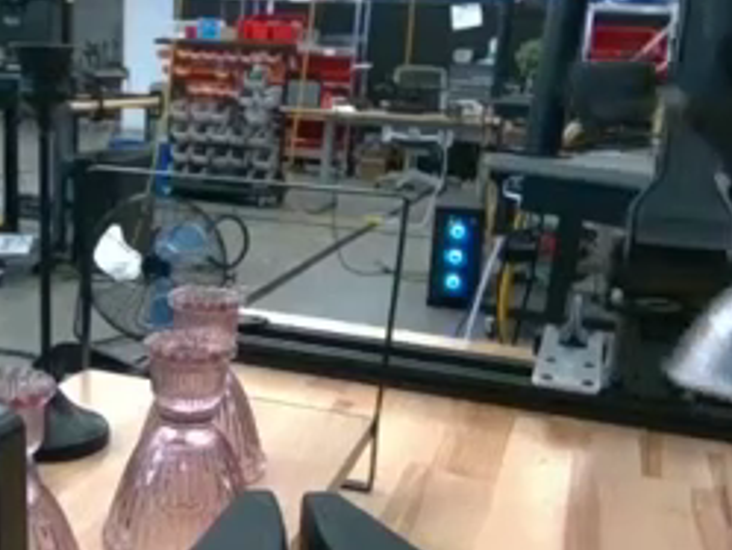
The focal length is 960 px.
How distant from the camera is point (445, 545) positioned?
476 mm

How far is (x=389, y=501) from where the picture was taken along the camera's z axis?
0.52 meters

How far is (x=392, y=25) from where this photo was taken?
12.995ft

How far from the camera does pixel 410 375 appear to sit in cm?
69.1

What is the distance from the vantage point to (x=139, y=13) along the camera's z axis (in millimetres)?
4097

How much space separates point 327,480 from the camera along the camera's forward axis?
1.641ft

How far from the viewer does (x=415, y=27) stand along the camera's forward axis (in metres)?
3.95

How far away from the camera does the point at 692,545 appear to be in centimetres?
50.9
